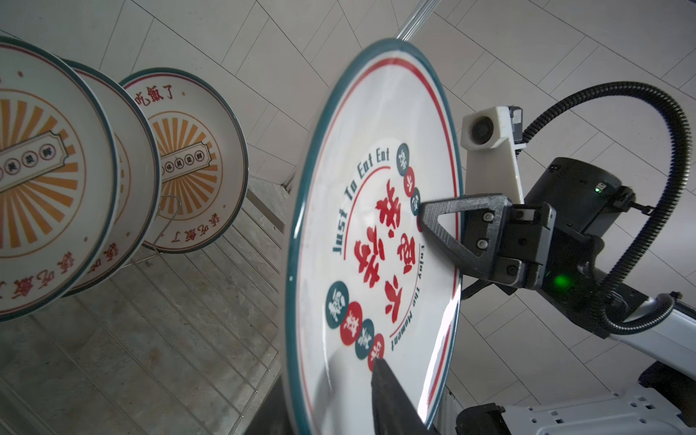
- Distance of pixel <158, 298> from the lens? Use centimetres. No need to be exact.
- 29 cm
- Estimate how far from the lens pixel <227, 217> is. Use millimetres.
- 294 mm
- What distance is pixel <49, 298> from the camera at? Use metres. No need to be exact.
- 0.16 m
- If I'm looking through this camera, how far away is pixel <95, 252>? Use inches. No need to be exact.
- 6 in
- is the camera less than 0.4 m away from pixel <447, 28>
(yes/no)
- no
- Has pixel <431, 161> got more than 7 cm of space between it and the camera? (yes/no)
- yes
